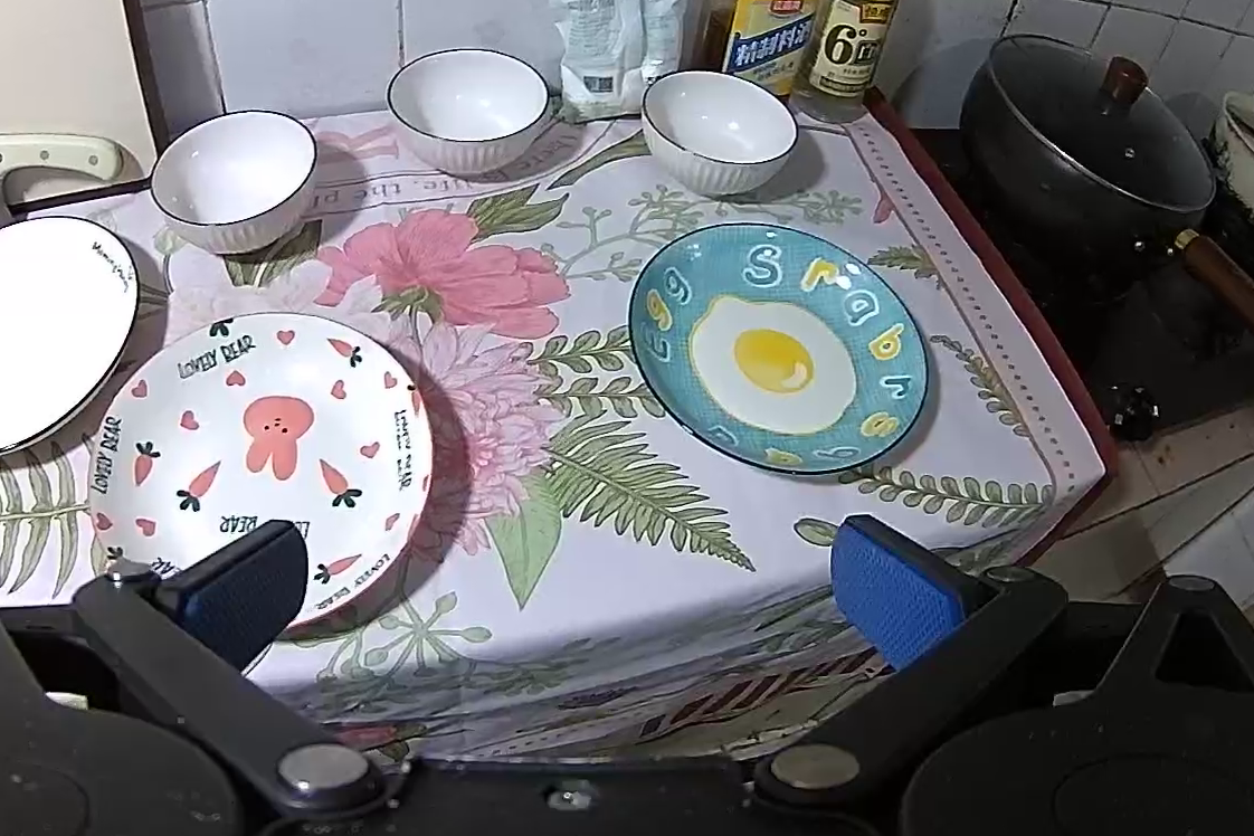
Question: Edge to edge, how wide is the egg plate @ <773, 344> in centimeters?
Answer: I'd estimate 19.8 cm.

Question: Depth of the white plate @ <16, 334> from the viewer in centimeters?
Answer: Maybe 48.9 cm.

Question: distance from camera to the egg plate @ <773, 344> in centimeters?
Answer: I'd say 53.6 cm.

